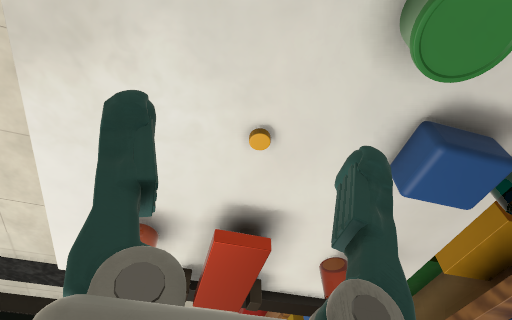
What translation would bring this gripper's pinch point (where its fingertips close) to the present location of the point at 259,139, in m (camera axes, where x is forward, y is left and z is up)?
(0.279, -0.005, 0.019)

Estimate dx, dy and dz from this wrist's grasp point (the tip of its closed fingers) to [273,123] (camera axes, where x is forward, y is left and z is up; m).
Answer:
(0.278, -0.023, 0.039)

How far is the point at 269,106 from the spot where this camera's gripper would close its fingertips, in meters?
0.27

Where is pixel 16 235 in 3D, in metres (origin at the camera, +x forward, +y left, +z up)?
(1.939, 1.468, -0.463)

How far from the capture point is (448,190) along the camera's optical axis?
0.39m

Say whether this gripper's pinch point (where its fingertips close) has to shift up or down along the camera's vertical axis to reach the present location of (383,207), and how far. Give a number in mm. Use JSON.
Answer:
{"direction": "down", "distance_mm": 23}

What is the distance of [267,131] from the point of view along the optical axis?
1.336 ft

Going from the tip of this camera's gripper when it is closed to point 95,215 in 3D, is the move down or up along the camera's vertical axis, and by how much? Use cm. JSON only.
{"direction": "down", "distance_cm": 2.0}

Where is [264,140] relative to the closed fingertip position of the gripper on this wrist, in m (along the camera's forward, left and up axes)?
(0.280, -0.012, 0.018)

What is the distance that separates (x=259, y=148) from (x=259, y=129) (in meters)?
0.03

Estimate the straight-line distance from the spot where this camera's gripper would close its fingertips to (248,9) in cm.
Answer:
23.9

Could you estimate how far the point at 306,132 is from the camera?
41.0 centimetres

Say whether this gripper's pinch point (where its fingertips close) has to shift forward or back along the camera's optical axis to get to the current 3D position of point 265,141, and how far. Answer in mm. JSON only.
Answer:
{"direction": "forward", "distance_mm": 281}

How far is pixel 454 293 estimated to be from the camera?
867mm

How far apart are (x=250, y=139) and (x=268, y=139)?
2.3 centimetres

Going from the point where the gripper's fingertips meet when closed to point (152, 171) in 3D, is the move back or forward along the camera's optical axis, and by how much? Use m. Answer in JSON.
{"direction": "back", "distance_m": 0.037}

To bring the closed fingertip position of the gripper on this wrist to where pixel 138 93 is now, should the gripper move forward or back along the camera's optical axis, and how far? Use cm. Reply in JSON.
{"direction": "back", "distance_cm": 2.0}

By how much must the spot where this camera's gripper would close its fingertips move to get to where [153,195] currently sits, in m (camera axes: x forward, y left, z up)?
(-0.035, 0.027, -0.017)

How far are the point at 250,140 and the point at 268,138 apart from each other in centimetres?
2.3

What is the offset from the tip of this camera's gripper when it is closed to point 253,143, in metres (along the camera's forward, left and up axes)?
(0.283, 0.002, 0.014)
